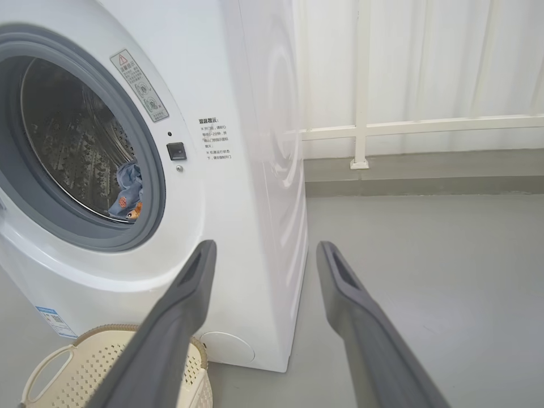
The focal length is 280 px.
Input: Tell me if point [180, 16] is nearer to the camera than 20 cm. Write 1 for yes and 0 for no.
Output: 0
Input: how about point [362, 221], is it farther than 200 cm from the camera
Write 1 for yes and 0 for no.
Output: 0
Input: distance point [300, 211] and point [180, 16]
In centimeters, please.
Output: It comes to 51.2 cm.
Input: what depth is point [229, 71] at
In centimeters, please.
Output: 28.1 cm, roughly.
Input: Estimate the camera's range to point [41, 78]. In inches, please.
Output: The camera is 18.0 in from point [41, 78].
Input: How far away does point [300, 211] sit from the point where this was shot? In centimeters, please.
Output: Maybe 71.3 cm.
